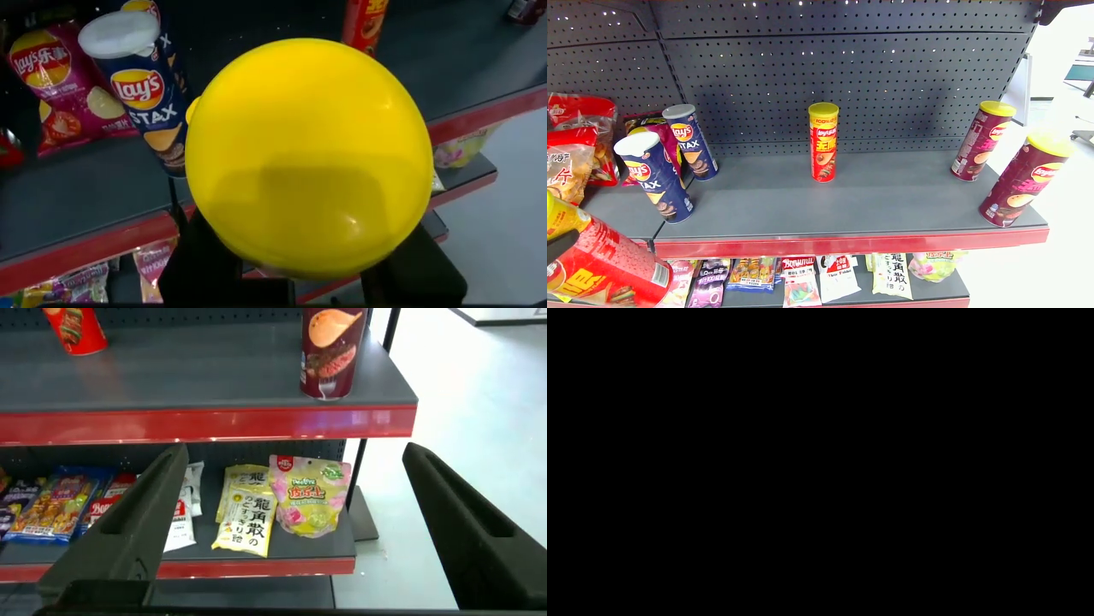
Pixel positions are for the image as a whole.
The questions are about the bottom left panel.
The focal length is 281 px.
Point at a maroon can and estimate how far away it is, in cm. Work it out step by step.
Position in the image: (331, 351)
Edges: (301, 352), (356, 354)
Span in the image = √((356 - 301)² + (354 - 352)²) = 55 px
Actual span ≈ 6.0 cm
Depth = focal length × actual span / span in the image = 281 × 6.0 / 55 = 30.7 cm
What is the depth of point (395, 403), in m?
0.343
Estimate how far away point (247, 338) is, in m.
0.504
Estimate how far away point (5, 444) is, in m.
0.357
